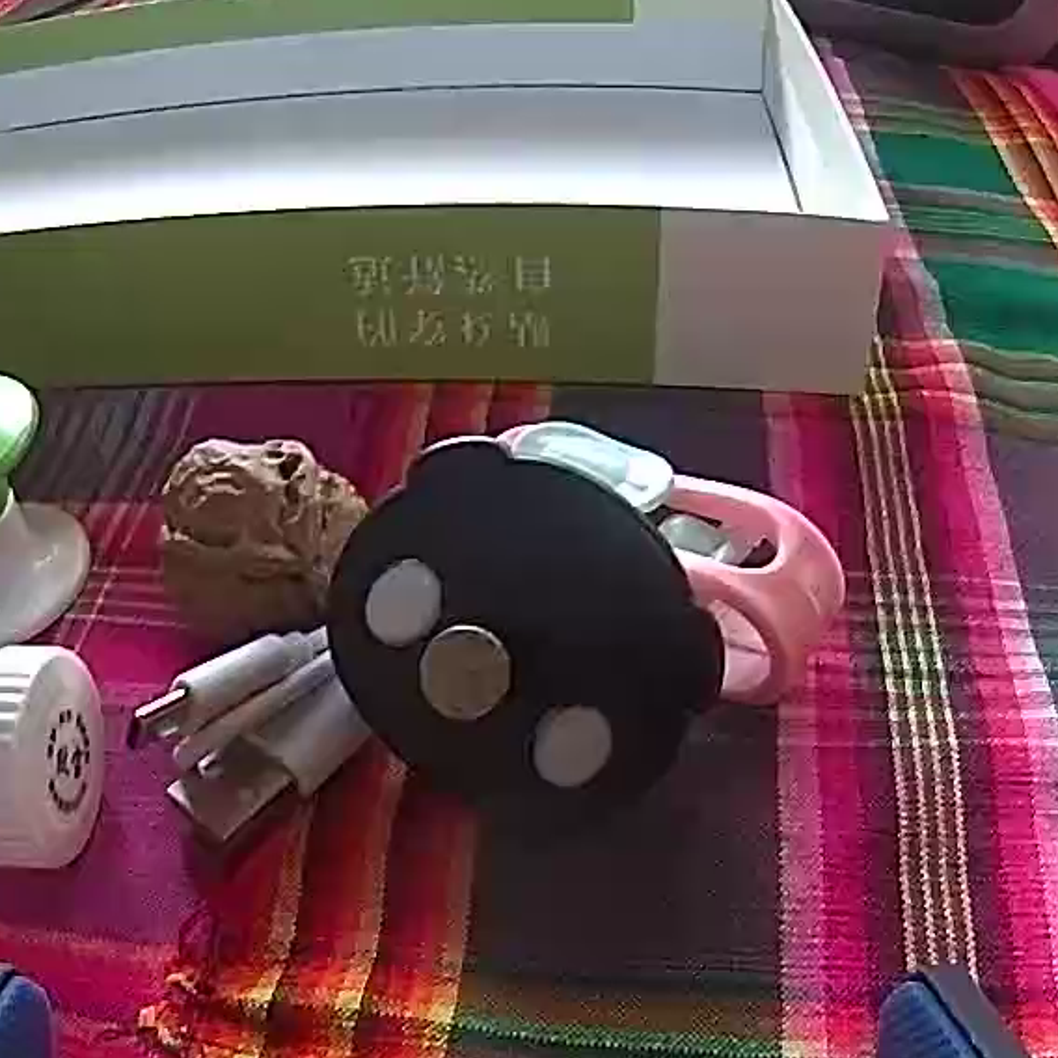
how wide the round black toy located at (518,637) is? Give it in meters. I'd put it at 0.045 meters.
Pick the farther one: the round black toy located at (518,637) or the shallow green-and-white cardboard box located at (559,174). I think the shallow green-and-white cardboard box.
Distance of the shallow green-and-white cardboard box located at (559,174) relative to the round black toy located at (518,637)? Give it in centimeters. roughly 16.8 centimeters
